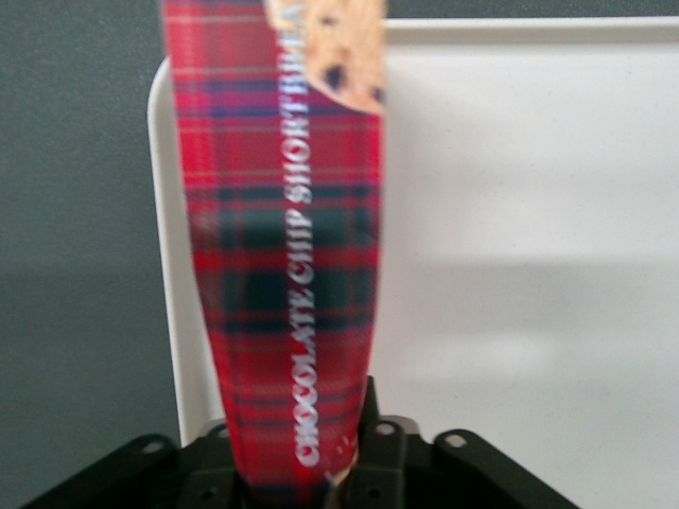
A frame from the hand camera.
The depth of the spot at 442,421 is 18.7 cm.
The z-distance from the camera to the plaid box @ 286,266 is 7.0 cm.
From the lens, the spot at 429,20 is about 15.3 cm away.
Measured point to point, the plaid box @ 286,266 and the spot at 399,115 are 11.1 cm apart.
